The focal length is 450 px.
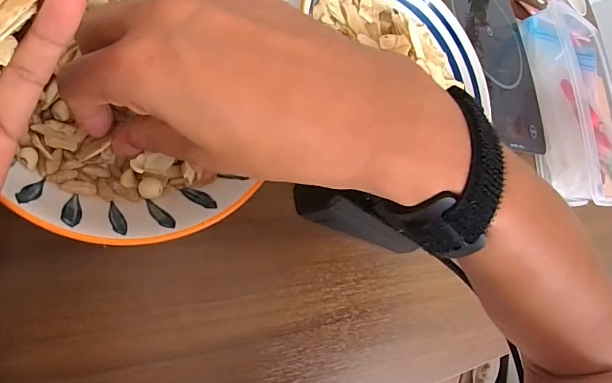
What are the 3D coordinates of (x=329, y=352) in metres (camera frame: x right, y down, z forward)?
(0.020, 0.109, 0.297)

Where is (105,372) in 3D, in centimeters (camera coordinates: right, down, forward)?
(-10.8, 9.9, 21.2)

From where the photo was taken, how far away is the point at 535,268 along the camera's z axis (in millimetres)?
186

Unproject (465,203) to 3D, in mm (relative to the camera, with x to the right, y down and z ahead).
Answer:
(61, 2, 162)

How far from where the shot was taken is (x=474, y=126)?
0.17m

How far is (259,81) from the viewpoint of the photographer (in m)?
0.15

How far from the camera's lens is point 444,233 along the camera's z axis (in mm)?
172

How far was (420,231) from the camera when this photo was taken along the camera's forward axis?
0.17m

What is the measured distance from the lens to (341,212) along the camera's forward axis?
0.21 meters

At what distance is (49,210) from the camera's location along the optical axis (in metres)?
0.17

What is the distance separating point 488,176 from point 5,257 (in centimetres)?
23.6

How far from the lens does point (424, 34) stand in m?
0.34

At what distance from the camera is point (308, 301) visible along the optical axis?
0.29 metres
